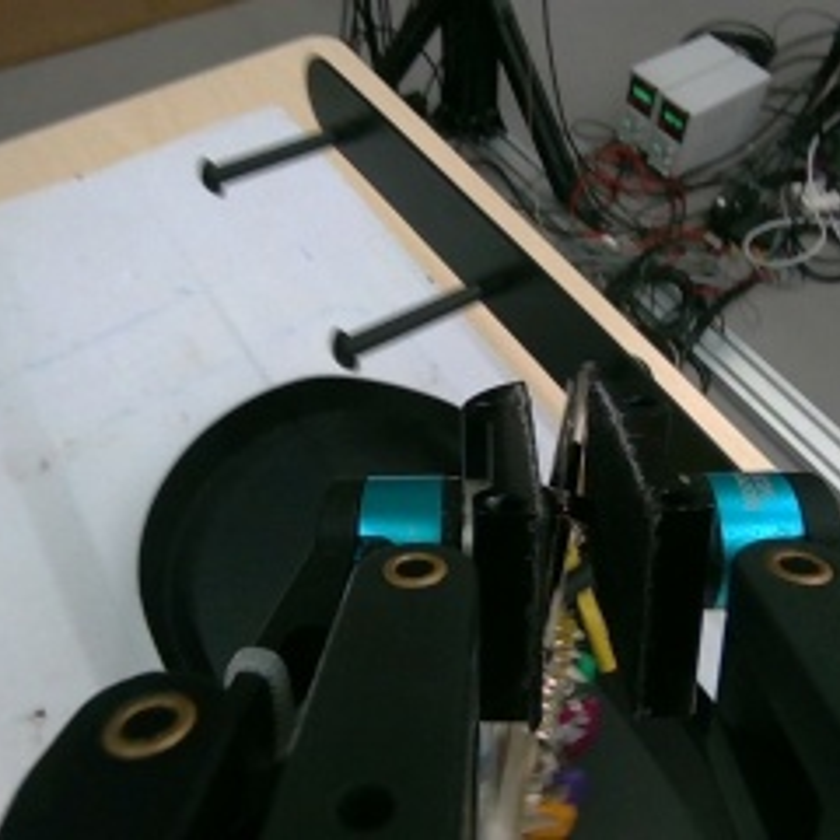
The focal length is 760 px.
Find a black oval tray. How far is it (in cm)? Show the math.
Pixel: (197, 526)
Opposite edges: (145, 610), (401, 388)
Apparent size = √((401 - 145)² + (610 - 388)²) = 339 px
Actual size ≈ 13.8 cm
Distance from the camera = focal length × actual size / apparent size = 760 × 13.8 / 339 = 30.9 cm
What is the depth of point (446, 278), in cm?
41.2
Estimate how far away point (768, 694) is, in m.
0.063
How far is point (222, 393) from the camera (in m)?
0.370
